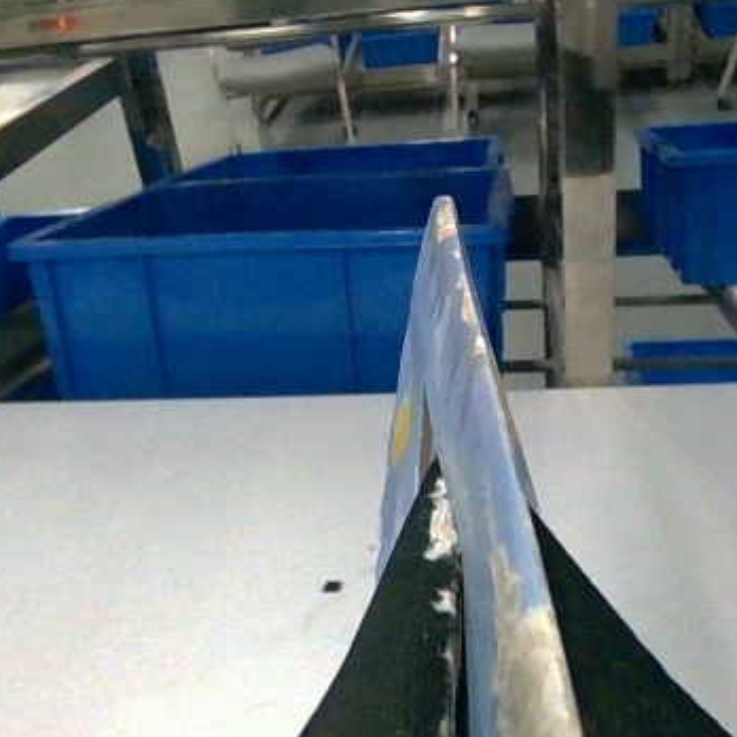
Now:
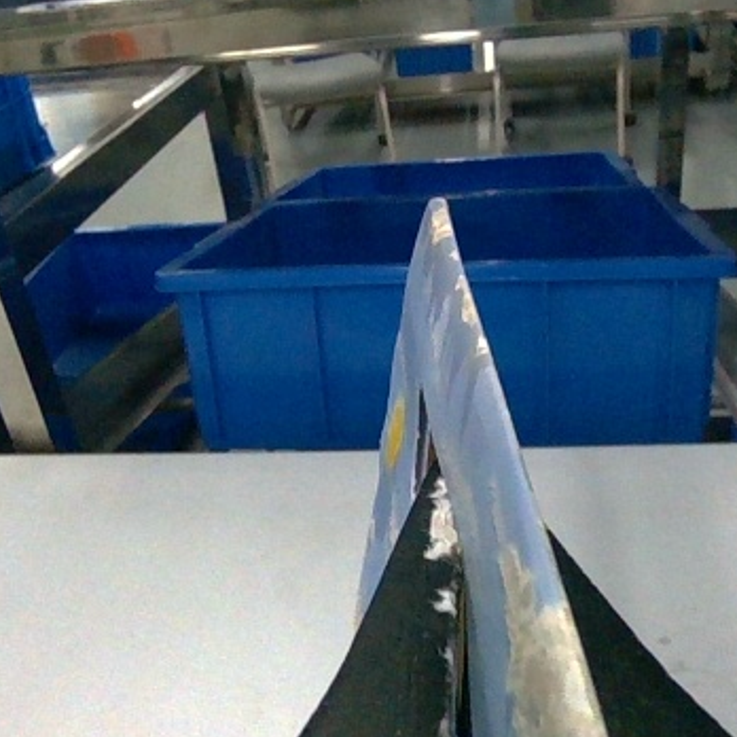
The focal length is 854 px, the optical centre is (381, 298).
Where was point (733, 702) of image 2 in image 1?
hidden
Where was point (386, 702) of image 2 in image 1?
on the gripper
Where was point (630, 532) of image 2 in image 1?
[377, 465]
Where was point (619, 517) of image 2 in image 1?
[372, 453]
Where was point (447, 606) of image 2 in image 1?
on the gripper
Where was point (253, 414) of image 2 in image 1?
[98, 371]
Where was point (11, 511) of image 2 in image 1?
out of view
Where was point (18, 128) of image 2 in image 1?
out of view
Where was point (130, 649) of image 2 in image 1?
out of view
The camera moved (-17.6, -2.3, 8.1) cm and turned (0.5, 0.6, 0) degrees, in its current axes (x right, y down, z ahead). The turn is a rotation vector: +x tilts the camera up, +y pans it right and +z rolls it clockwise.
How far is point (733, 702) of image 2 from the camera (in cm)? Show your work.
In image 1: hidden, so can't triangulate
Depth ~ 45.1 cm
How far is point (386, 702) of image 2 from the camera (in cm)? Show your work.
In image 1: it moves with the camera, so can't triangulate
Depth ~ 6.3 cm
